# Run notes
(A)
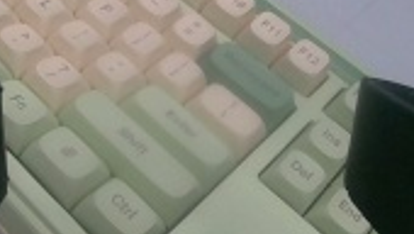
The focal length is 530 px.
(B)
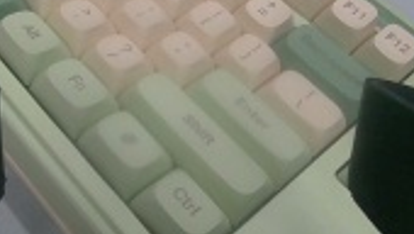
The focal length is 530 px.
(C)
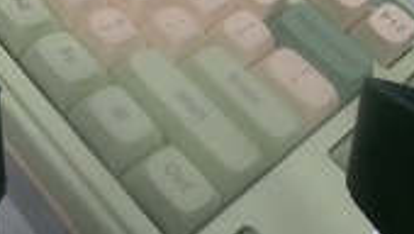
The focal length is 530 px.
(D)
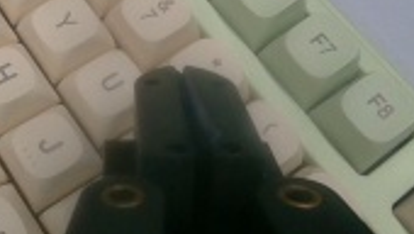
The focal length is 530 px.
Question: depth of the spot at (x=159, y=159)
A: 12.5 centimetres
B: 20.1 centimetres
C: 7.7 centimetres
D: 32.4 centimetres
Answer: C

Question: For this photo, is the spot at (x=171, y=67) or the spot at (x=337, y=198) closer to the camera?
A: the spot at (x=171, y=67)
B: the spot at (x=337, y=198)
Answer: B

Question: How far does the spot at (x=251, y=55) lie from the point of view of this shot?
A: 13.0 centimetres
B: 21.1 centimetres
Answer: A

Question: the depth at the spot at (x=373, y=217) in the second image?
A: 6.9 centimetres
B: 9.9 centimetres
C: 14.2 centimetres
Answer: B

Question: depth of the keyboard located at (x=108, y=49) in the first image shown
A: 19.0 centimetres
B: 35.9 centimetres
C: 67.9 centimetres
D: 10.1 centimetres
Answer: A

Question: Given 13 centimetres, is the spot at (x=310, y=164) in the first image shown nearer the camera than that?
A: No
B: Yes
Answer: A

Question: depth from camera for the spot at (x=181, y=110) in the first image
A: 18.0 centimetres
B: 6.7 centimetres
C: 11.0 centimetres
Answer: A

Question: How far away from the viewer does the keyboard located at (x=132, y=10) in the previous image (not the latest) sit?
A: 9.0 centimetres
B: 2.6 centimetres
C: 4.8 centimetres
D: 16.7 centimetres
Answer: D

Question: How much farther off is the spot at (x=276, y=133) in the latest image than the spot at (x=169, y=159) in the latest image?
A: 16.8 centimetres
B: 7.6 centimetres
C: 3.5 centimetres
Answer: C

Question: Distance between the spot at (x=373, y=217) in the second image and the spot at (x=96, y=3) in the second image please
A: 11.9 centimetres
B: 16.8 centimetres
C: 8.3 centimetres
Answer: A

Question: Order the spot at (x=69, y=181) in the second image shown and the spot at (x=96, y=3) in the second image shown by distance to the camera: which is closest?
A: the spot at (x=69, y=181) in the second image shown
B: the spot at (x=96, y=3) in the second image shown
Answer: A

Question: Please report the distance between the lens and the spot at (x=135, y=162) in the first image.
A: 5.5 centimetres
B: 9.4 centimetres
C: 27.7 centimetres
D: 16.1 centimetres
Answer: D

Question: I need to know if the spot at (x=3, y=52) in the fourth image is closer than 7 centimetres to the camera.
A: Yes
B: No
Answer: B

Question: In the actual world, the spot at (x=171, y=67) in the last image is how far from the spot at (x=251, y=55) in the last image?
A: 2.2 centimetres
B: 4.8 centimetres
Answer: A

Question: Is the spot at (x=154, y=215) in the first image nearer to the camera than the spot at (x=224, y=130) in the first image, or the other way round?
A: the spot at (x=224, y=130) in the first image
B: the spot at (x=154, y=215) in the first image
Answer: B

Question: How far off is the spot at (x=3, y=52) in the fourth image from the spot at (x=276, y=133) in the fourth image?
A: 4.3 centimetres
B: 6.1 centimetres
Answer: B

